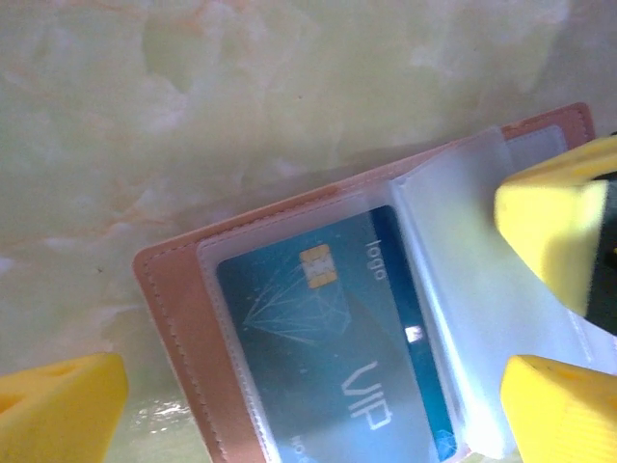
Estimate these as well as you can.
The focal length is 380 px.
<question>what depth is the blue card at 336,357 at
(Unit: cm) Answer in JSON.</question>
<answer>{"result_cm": 11.1}</answer>
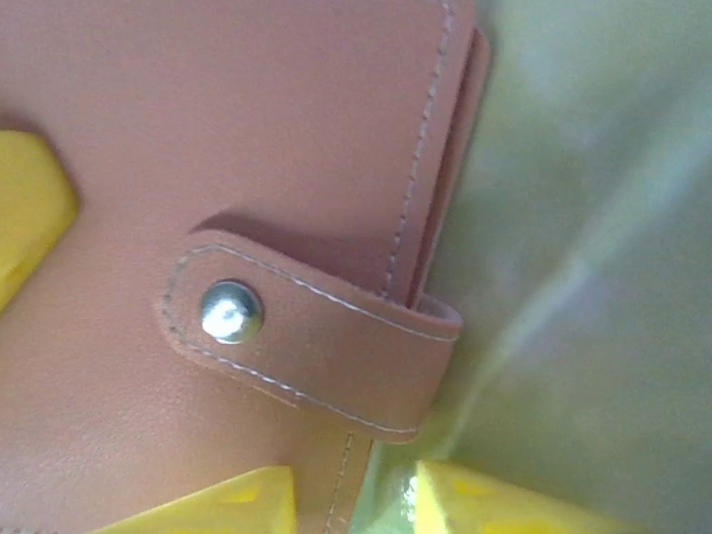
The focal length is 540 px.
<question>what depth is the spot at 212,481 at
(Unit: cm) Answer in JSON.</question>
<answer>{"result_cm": 9.1}</answer>
